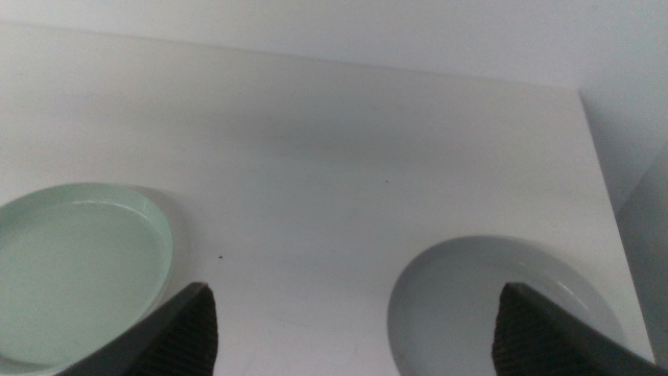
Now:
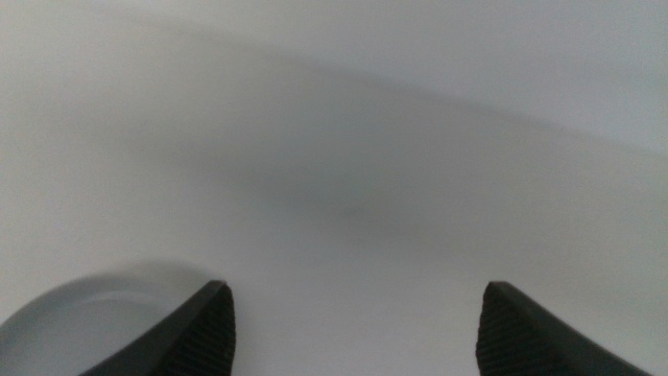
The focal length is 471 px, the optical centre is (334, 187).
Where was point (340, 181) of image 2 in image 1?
[285, 108]
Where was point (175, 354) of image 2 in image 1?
on the gripper
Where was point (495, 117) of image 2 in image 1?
[410, 57]
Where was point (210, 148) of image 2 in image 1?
[168, 92]
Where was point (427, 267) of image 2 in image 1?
[362, 160]
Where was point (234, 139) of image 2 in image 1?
[189, 85]
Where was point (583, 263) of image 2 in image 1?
[488, 148]
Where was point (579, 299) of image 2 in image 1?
[486, 171]
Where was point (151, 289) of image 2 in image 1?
[123, 193]
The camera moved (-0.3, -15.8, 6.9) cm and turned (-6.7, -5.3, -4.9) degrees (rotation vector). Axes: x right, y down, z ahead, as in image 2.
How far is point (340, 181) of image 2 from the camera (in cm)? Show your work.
In image 1: (285, 108)
Lens distortion: small
With the camera's turn undone = (285, 108) rotated by (6.7, 5.3, 4.9) degrees = (337, 48)
Shift in y = 48 - 181 = -133 px
Pixels from centre = 48 - 187 = -139 px
Depth = (focal length · move down - pixels from centre · move ahead) / shift = (471 · (-15.8) - (-139) · 6.9) / (-133) = (-7441.8 - (-959.1)) / (-133) = -6482.7 / (-133) = 48.7 cm
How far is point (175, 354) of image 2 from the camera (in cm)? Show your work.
In image 1: it moves with the camera, so can't triangulate
Depth by eye ≈ 8.2 cm
